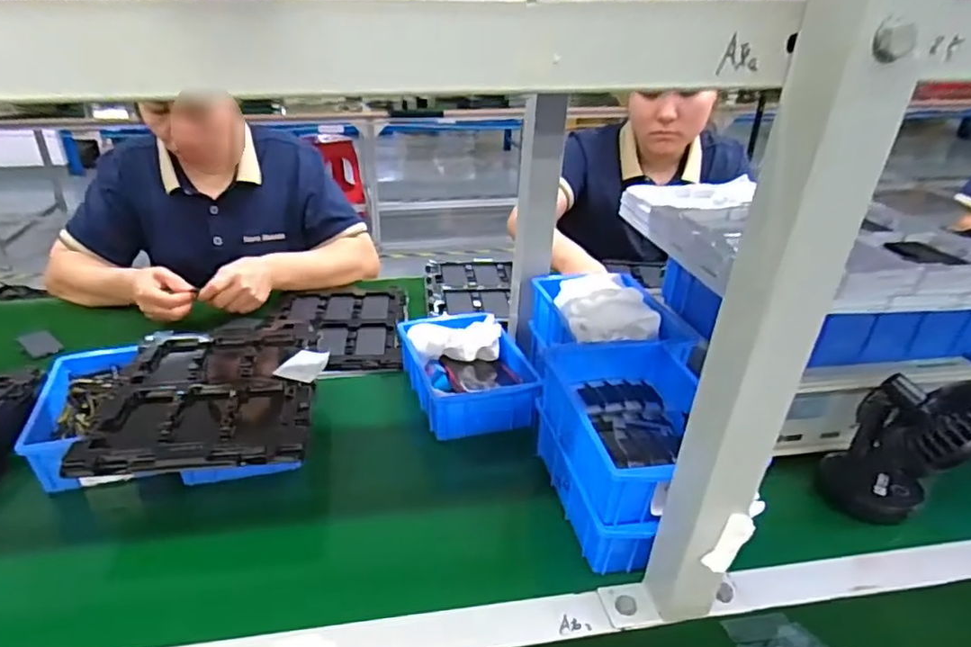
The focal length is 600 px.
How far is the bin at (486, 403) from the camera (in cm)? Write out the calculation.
Opposite edges: (408, 378), (539, 378)
True size ≈ 16.8 cm
Size in pixels = 539 − 408 = 131 px
Depth = focal length × true size / size in pixels = 600 × 16.8 / 131 = 76.9 cm
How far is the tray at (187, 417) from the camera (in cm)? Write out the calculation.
Opposite edges: (62, 413), (314, 393)
True size ≈ 27.7 cm
Size in pixels = √((314 − 62)² + (413 − 393)²) = 253 px
Depth = focal length × true size / size in pixels = 600 × 27.7 / 253 = 65.7 cm
